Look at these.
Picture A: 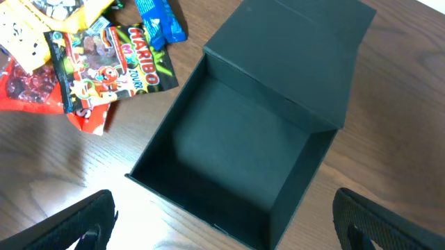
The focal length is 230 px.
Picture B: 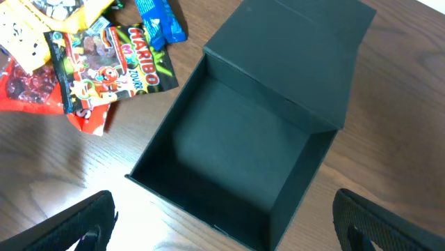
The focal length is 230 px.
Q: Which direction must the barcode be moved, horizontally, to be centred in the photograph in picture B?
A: Right
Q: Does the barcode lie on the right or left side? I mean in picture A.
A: Left
